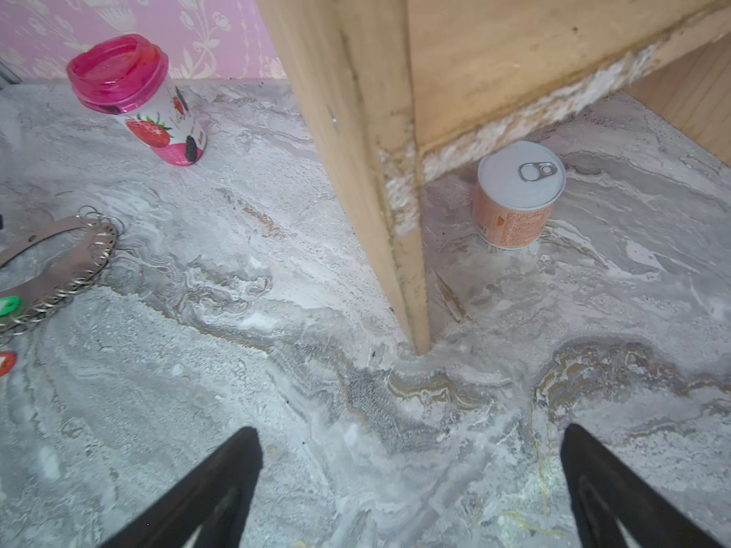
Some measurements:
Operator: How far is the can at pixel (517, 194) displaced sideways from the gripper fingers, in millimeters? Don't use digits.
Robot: ninety-eight millimetres to the right
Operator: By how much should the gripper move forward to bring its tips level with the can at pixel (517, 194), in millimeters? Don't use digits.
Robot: two hundred millimetres
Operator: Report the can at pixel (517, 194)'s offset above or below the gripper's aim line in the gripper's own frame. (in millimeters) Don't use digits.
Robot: twenty millimetres up
